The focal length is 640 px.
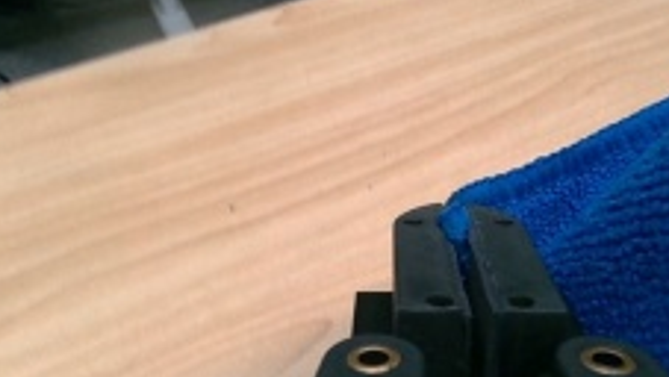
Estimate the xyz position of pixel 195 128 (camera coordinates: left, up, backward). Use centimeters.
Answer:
(5.4, 2.4, -26.0)

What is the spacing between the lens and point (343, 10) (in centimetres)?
31.5

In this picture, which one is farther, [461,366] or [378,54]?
[378,54]

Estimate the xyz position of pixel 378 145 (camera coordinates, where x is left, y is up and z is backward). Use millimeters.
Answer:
(-17, 16, -245)

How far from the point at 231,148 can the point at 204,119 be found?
0.023 meters

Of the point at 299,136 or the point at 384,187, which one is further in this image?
the point at 299,136

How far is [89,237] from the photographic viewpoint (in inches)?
8.76

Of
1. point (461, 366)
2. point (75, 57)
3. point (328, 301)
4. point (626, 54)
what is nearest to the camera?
point (461, 366)

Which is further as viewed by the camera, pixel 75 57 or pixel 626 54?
pixel 75 57

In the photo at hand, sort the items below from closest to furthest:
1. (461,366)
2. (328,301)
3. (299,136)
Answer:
1. (461,366)
2. (328,301)
3. (299,136)

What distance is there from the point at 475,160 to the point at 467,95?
39 mm

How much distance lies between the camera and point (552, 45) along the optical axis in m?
0.283

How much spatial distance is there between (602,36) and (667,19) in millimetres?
37

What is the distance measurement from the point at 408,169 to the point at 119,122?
4.65 inches

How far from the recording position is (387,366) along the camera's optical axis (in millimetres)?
69

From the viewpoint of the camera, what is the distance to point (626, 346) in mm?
70

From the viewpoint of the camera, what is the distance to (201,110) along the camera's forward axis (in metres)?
0.267

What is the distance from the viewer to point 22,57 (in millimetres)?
1485

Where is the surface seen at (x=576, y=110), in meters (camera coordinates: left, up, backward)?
(-0.097, 0.031, -0.251)

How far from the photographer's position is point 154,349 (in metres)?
0.189

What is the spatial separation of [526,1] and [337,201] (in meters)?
0.158

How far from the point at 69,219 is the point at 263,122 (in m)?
0.079

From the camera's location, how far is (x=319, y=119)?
25.8 cm
